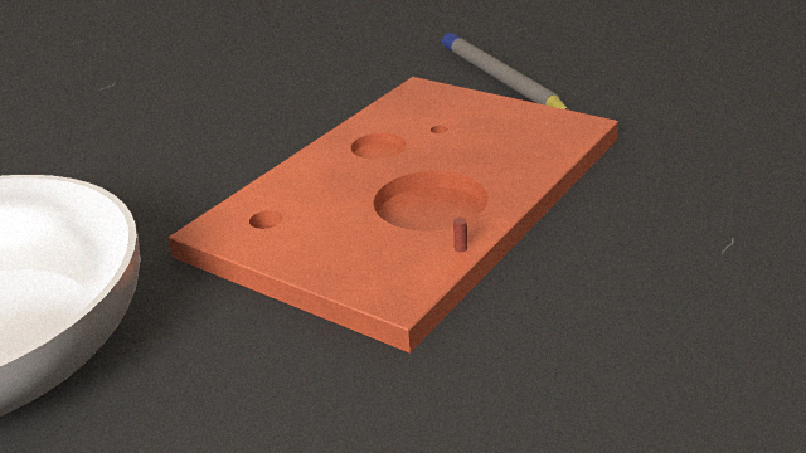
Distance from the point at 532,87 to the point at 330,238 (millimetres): 159 millimetres
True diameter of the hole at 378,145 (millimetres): 25 millimetres
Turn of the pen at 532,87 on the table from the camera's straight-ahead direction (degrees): 25°
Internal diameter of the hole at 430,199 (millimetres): 46 millimetres
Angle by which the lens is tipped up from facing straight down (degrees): 57°
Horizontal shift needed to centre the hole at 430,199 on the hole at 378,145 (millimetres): 53 millimetres
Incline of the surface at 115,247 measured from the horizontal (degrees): 58°
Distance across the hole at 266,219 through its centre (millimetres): 13 millimetres
